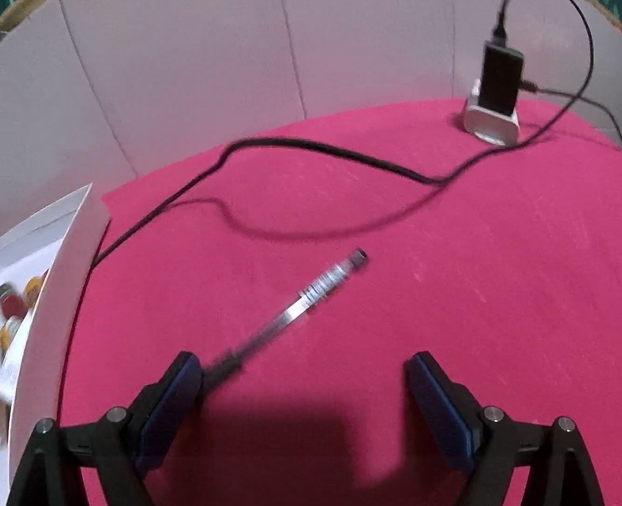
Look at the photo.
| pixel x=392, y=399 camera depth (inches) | 4.2 |
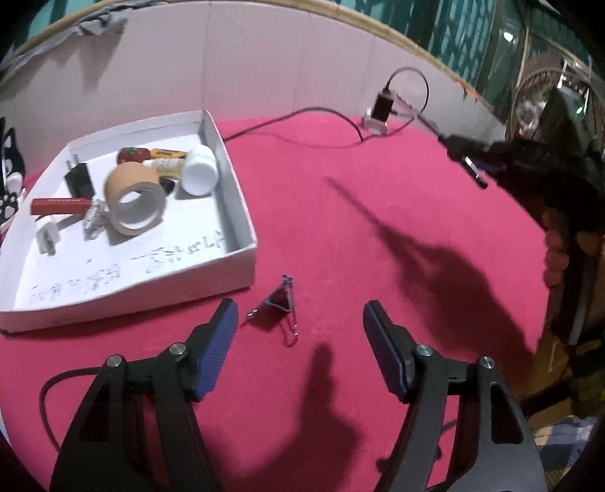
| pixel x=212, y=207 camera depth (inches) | 8.2 |
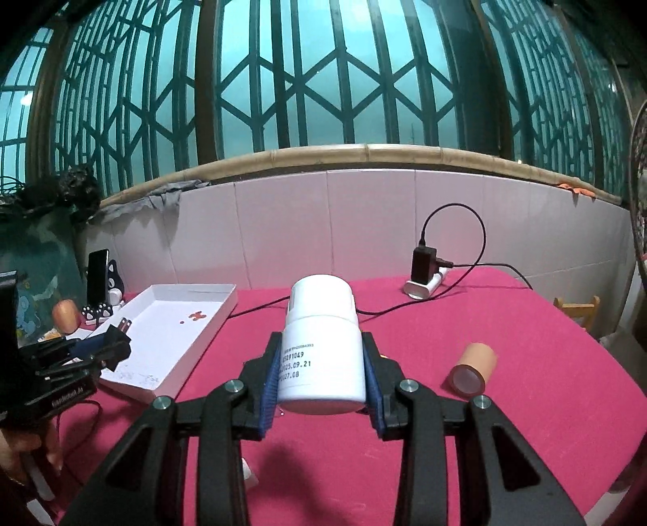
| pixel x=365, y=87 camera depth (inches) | 23.8 |
